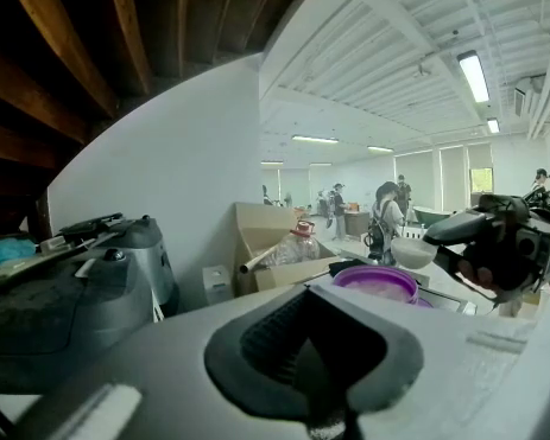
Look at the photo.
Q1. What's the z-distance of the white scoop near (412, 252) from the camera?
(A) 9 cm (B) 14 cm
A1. (B)

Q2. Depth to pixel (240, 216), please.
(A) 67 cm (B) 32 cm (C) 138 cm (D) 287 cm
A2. (C)

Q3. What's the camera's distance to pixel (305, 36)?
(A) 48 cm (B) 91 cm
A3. (B)

